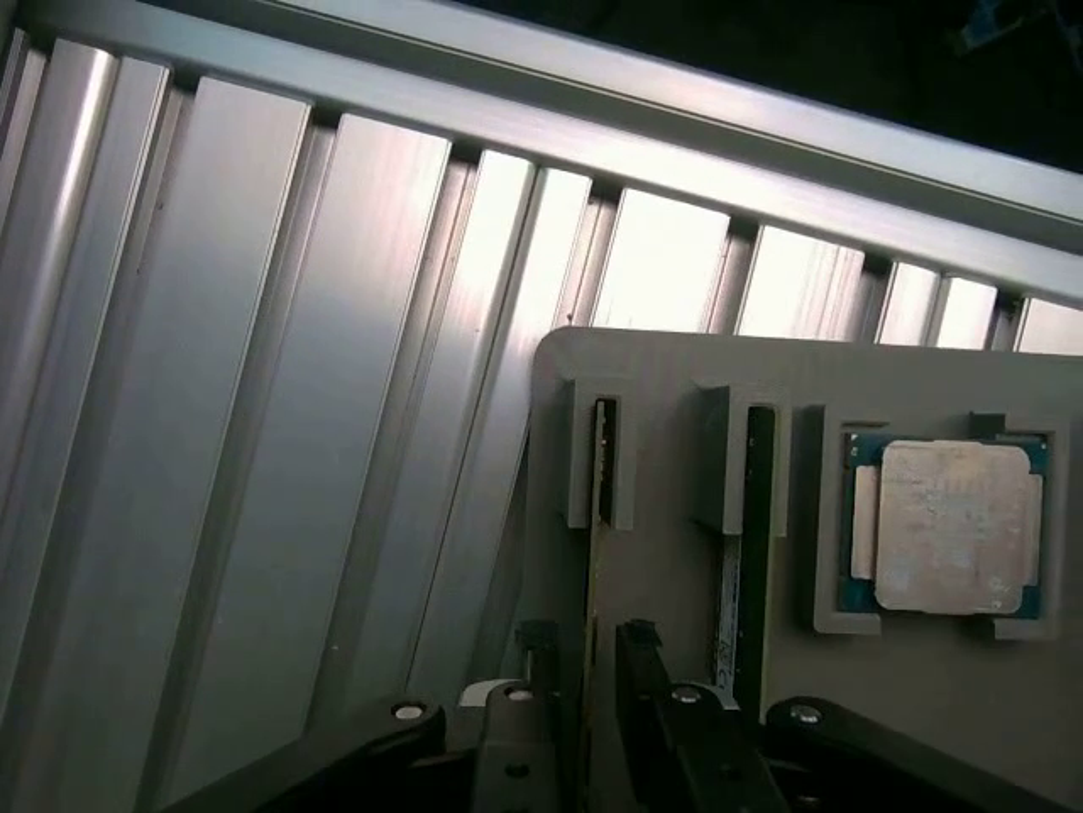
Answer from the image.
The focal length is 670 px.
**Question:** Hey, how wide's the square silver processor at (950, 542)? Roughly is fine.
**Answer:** Somewhere near 5 centimeters.

